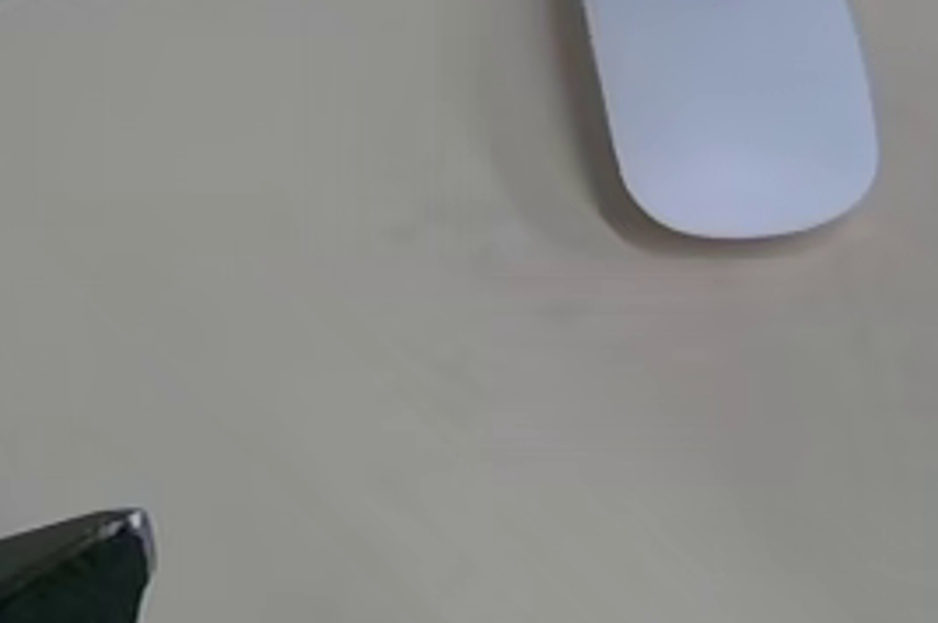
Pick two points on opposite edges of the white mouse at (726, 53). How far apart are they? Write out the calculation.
Physical span ≈ 5.5 cm
Edges: (603, 81), (853, 26)
Apparent span = √((853 − 603)² + (81 − 26)²) = 256 px
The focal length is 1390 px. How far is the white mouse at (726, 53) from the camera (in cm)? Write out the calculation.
Depth = focal length × physical span ÷ apparent span = 1390 × 5.5 ÷ 256 = 29.9 cm
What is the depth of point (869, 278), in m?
0.266
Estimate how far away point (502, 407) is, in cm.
25.0
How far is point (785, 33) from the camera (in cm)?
29.2
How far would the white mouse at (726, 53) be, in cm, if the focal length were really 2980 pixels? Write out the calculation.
Depth = focal length × physical span ÷ apparent span = 2980 × 5.5 ÷ 256 = 64.0 cm
